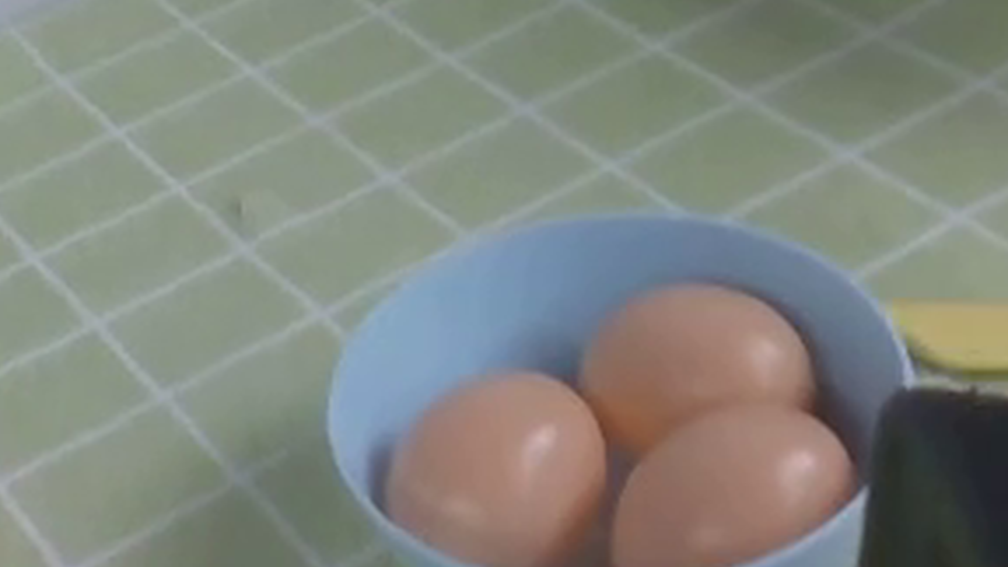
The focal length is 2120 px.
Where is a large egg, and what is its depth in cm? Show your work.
Pixel: (691, 351)
Edge pixels: (582, 388), (795, 331)
Apparent size = √((795 - 582)² + (388 - 331)²) = 220 px
Actual size ≈ 4.9 cm
Depth = focal length · actual size / apparent size = 2120 · 4.9 / 220 = 47.2 cm
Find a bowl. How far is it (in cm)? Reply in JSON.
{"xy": [502, 302], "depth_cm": 50.6}
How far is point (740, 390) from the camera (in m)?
0.464
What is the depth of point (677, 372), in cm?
46.9
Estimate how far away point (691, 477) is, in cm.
44.0
